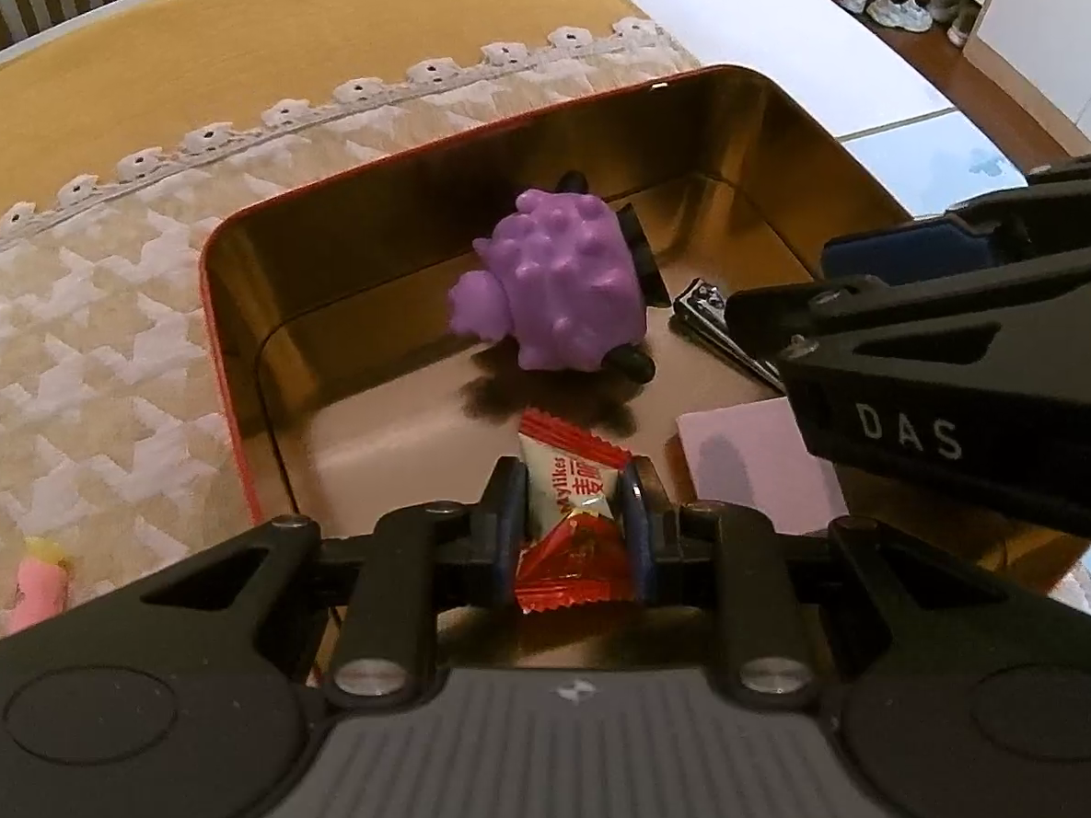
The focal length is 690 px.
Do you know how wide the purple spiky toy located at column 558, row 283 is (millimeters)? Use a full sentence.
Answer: The estimated width of the purple spiky toy located at column 558, row 283 is 46 mm.
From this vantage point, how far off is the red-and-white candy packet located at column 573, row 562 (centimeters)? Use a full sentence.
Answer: The camera is separated from the red-and-white candy packet located at column 573, row 562 by 12.9 cm.
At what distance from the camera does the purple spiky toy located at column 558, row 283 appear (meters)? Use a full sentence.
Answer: Along the camera's viewing axis, the purple spiky toy located at column 558, row 283 is 0.173 m out.
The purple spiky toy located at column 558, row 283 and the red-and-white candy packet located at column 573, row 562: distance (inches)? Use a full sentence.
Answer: The 3D distance between the purple spiky toy located at column 558, row 283 and the red-and-white candy packet located at column 573, row 562 comes to 2.8 in.
